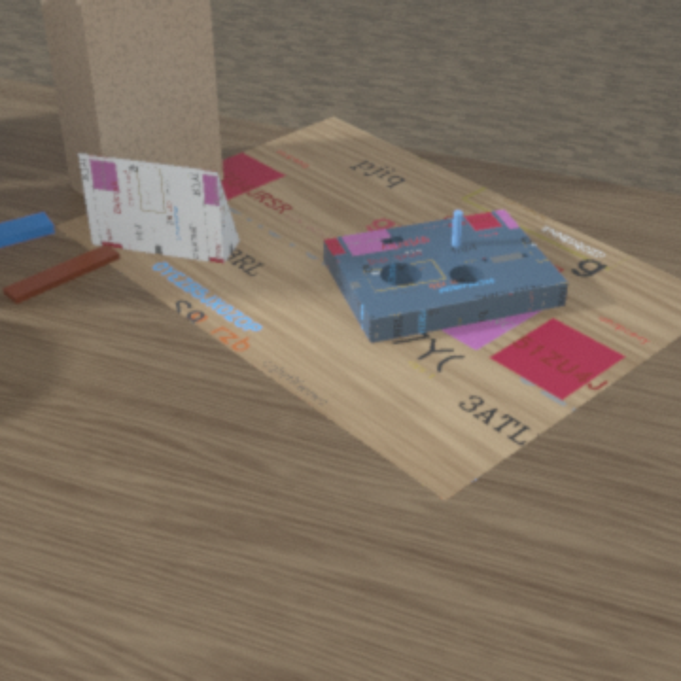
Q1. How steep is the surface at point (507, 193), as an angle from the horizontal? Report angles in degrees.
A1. 1 deg

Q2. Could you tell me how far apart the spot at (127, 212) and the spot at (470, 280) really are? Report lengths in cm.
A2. 22.5 centimetres

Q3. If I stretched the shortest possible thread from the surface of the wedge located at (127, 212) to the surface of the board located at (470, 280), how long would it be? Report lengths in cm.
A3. 6.2 centimetres

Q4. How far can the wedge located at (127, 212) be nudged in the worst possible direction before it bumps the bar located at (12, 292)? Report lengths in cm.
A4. 0.4 centimetres

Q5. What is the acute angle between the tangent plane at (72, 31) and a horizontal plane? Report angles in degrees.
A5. 90 deg

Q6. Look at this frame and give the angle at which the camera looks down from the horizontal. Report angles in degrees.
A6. 36 deg

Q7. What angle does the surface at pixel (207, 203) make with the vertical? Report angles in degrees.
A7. 0 deg

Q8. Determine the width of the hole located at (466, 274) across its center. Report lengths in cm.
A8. 2.1 centimetres

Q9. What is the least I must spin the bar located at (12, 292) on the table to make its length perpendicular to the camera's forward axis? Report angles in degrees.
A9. 43 deg

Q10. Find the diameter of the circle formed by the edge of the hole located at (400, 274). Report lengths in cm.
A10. 2.6 centimetres

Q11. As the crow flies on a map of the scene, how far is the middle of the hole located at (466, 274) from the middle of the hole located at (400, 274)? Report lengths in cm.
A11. 4.0 centimetres

